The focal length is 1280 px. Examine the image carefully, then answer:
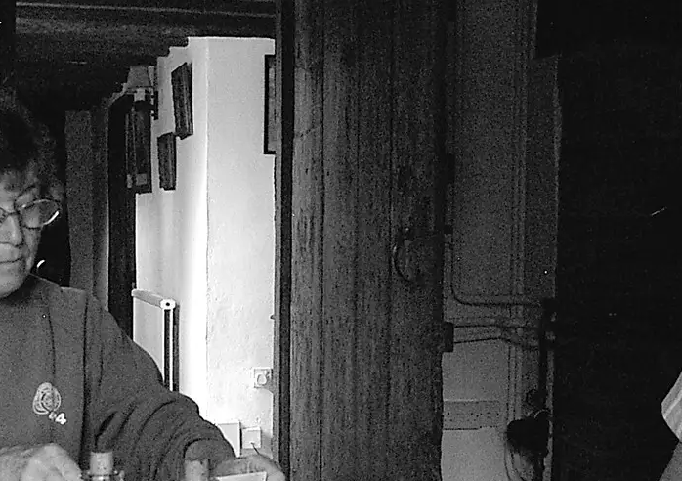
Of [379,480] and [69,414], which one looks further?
[379,480]

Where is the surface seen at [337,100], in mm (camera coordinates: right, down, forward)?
(-7, -436, 4091)

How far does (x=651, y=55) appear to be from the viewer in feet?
11.4

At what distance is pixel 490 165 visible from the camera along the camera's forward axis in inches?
182

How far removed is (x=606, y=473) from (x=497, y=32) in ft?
5.54

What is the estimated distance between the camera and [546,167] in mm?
4496

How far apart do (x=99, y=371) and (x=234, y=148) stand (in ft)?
17.5

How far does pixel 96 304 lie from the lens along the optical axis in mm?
2116

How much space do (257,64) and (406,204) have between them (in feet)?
11.6

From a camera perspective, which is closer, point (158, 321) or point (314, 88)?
point (314, 88)

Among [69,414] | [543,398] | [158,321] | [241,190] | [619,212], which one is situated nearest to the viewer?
[69,414]

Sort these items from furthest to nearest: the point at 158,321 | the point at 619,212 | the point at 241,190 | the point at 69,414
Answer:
the point at 158,321
the point at 241,190
the point at 619,212
the point at 69,414

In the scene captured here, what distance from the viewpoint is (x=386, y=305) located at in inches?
159

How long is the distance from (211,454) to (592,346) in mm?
2173

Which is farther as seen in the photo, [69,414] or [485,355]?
[485,355]

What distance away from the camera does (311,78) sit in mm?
4188

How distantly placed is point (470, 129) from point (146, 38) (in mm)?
3695

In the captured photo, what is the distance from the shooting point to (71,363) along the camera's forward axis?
6.53 ft

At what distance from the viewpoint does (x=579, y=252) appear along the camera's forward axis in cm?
385

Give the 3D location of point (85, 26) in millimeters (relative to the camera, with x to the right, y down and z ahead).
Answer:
(-1369, -1141, 7212)

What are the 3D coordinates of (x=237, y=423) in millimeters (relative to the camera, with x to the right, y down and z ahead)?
(-574, 1024, 7161)

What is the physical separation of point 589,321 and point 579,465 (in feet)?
1.52

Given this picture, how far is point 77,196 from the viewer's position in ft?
42.9
